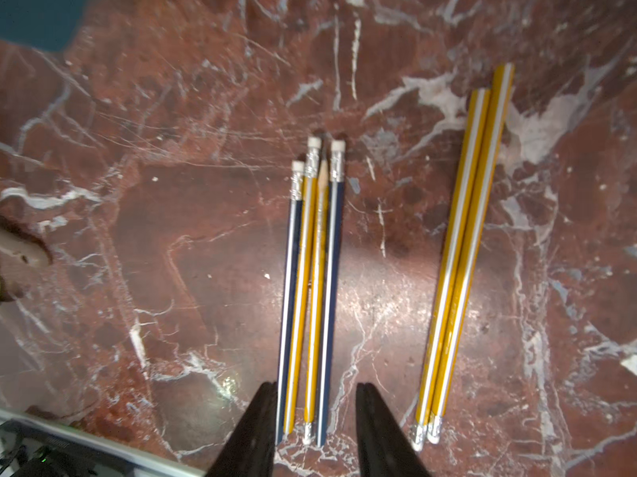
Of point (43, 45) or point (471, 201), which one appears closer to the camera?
point (471, 201)

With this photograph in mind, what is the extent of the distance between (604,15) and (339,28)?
105mm

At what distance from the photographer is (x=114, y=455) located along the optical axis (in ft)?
0.88

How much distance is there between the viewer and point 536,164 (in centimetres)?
12.2

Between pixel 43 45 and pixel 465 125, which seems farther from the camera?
pixel 43 45

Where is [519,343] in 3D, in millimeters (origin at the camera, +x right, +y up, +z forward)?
(105, -52, 142)

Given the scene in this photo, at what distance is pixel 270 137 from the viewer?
15.3 centimetres

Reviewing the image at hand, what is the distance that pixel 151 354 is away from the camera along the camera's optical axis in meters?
0.22

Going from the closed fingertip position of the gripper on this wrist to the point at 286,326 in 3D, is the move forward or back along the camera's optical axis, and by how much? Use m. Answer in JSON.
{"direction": "forward", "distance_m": 0.077}

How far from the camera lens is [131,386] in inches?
9.47

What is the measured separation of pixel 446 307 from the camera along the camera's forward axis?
0.468ft

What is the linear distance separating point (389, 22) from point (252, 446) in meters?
0.16

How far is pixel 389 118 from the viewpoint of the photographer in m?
0.13

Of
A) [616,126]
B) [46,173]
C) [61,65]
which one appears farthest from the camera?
[46,173]

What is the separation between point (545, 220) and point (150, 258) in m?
0.24

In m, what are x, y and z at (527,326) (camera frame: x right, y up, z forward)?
(0.107, -0.042, 0.139)

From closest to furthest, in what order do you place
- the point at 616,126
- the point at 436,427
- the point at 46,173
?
the point at 616,126
the point at 436,427
the point at 46,173

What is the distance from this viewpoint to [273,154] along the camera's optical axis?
15.5 cm

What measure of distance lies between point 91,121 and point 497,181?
25.4 centimetres

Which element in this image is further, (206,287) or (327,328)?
(206,287)

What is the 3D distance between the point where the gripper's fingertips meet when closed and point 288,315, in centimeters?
7.8

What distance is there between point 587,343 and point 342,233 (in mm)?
131

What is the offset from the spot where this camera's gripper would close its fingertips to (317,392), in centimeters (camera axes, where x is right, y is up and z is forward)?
(-0.1, -4.5, 8.4)

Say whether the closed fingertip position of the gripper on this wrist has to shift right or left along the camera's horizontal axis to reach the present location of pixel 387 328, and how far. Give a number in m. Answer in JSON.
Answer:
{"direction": "right", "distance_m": 0.041}

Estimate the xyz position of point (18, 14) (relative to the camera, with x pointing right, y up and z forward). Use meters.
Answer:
(-0.205, 0.142, 0.181)

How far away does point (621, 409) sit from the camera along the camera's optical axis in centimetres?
13.5

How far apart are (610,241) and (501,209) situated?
0.05 m
